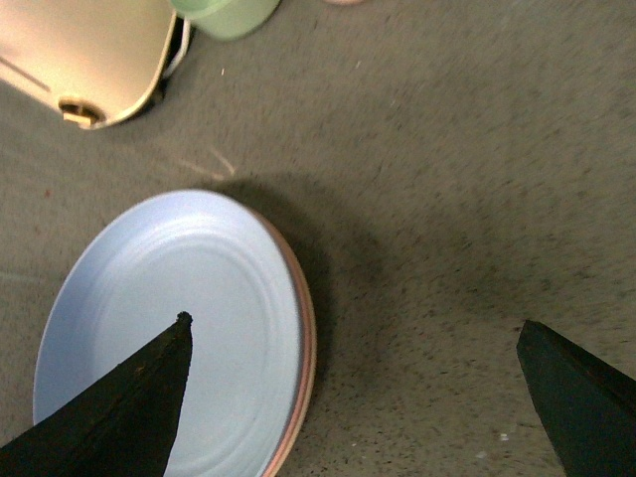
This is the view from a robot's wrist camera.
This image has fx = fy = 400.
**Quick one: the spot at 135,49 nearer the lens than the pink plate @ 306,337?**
no

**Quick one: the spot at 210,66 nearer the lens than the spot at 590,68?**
no

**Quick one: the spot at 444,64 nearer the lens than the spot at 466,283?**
no

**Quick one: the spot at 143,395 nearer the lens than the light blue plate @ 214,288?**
yes

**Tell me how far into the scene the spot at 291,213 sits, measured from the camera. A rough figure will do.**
296mm

